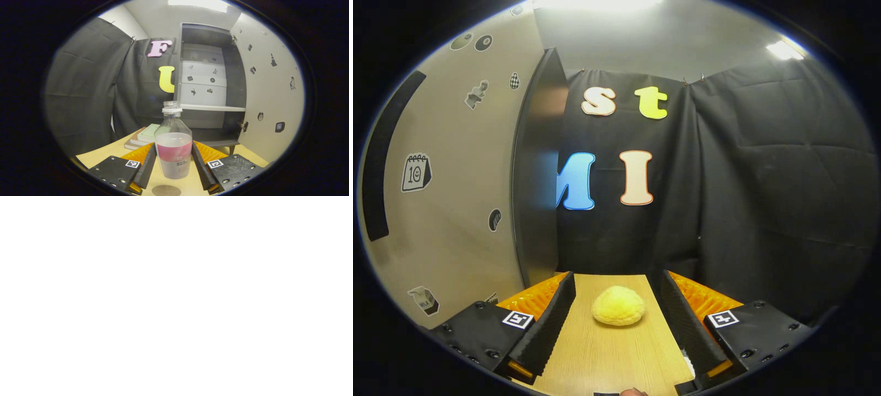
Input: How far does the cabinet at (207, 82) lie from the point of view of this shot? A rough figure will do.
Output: 64 centimetres.
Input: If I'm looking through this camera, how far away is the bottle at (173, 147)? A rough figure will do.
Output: 10 centimetres.
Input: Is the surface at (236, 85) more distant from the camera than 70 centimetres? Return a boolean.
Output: False
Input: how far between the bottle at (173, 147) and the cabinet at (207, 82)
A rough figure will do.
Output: 65 centimetres.
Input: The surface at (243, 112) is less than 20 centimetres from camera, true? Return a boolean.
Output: False
